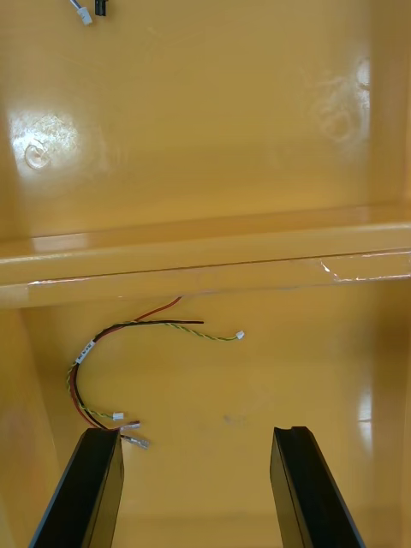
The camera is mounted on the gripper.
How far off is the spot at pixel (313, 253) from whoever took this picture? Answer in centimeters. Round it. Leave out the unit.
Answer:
18
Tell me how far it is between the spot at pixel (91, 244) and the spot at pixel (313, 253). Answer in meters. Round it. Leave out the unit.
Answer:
0.13
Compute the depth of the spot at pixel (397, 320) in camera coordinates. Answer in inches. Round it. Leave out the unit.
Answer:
10
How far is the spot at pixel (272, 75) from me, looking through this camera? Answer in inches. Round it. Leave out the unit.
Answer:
9
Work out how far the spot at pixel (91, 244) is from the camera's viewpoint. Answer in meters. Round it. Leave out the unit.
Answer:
0.20
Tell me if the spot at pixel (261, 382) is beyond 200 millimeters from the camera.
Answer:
Yes.
